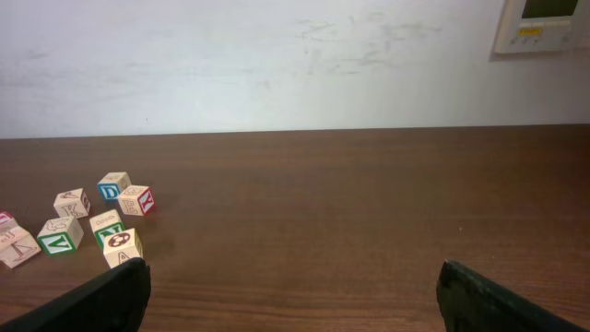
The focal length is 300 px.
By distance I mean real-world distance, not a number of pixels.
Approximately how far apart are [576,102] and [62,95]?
104.2cm

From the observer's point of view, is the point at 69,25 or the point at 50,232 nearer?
the point at 50,232

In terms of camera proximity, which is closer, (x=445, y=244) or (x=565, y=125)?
(x=445, y=244)

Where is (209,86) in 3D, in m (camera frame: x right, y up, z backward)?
(-0.166, 0.158, -0.600)

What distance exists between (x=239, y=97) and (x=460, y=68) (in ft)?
1.408

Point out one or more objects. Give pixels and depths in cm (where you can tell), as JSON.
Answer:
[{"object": "pink-topped cube", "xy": [5, 221]}, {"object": "beige wall panel", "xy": [544, 22], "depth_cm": 50.1}]

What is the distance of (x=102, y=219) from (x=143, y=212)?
55 millimetres

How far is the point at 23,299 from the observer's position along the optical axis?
296mm

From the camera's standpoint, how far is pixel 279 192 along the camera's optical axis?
44.0 centimetres

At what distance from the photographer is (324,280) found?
29.9 centimetres

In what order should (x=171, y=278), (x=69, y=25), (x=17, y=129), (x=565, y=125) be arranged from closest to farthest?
(x=171, y=278), (x=69, y=25), (x=565, y=125), (x=17, y=129)

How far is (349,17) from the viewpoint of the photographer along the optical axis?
0.525m

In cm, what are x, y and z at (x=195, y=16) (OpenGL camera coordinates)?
(-17.4, 26.9, -53.8)

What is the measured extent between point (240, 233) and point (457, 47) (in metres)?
0.502

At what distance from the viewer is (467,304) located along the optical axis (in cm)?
7.9

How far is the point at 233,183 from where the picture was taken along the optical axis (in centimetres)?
46.7

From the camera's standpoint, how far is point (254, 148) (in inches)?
22.47

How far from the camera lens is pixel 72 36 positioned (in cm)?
56.5
